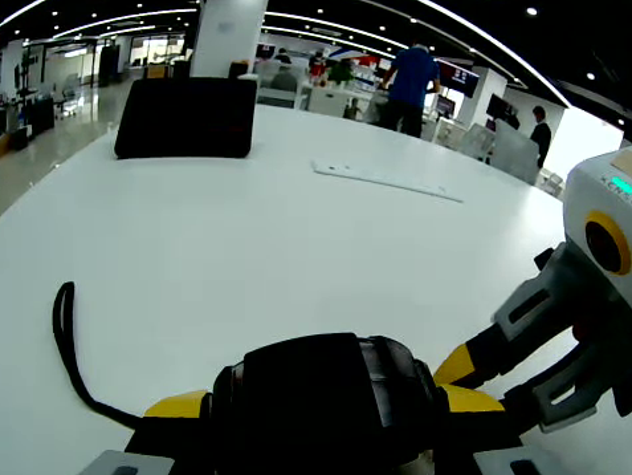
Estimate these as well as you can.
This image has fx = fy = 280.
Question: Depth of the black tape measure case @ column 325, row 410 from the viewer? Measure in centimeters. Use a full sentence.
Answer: The z-distance from the camera to the black tape measure case @ column 325, row 410 is 6.4 cm.

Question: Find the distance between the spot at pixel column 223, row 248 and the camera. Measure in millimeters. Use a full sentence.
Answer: From the viewpoint of this photo, the spot at pixel column 223, row 248 is 233 mm away.

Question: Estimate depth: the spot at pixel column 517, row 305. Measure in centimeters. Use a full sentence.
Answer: Relative to the camera, the spot at pixel column 517, row 305 sits at a depth of 12.5 cm.

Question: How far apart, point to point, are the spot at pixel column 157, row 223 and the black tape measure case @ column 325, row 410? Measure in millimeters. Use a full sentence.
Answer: From the spot at pixel column 157, row 223 to the black tape measure case @ column 325, row 410 it is 245 mm.

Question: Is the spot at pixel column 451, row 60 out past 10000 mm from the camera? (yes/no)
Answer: No

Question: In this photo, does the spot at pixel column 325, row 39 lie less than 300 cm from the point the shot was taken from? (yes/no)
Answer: No

